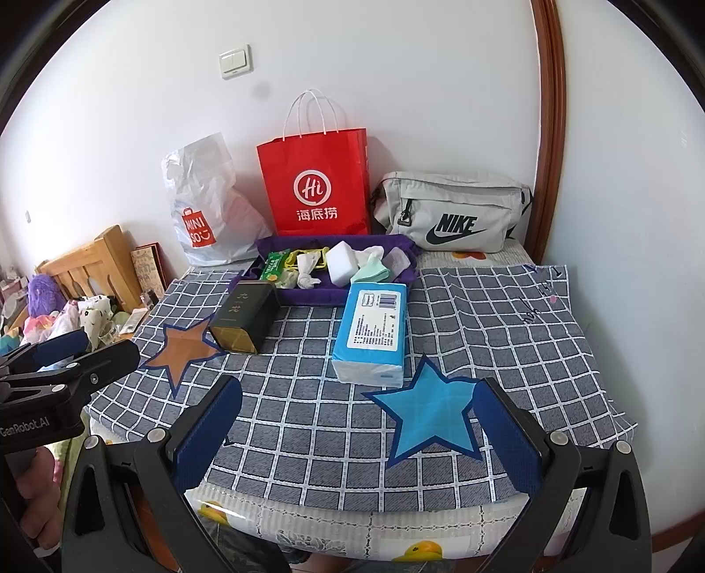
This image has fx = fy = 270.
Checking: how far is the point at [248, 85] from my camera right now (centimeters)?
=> 48.7 centimeters
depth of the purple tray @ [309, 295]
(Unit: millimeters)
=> 472 millimeters
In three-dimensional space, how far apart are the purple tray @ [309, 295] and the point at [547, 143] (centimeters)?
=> 70.6 centimeters
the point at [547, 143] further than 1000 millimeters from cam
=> nope
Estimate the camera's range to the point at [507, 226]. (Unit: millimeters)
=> 558 millimeters
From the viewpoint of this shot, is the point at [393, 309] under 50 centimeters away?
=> yep
